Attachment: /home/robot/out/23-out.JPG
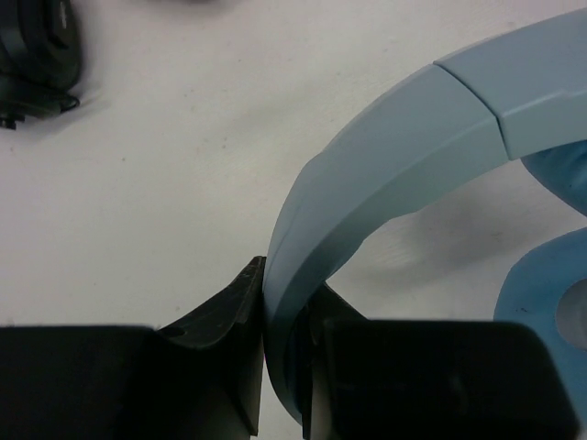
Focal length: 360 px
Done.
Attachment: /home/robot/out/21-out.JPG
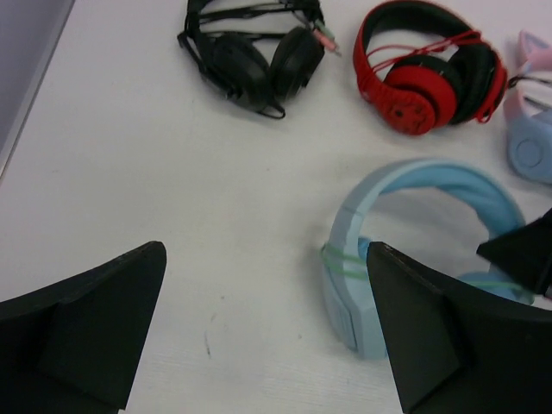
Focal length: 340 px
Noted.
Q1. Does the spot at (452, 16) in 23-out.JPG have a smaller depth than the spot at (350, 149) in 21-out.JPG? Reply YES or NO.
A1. YES

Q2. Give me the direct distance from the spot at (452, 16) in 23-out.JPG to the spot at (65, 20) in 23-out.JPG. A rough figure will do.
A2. 32 centimeters

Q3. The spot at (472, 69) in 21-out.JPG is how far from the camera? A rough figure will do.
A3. 36 centimeters

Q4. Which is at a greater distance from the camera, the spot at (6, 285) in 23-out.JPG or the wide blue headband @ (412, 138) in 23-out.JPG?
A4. the spot at (6, 285) in 23-out.JPG

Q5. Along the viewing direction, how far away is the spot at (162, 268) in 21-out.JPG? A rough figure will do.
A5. 15 centimeters

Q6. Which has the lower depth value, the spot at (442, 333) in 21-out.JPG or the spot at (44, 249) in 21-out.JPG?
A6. the spot at (442, 333) in 21-out.JPG

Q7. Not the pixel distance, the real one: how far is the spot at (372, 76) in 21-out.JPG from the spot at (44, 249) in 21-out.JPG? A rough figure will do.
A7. 40 centimeters

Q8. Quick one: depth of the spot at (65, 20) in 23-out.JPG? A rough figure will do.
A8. 30 centimeters

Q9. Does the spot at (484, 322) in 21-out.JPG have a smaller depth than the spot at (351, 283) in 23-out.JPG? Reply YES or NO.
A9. YES

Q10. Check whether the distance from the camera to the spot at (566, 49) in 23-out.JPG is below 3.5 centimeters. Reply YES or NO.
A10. NO

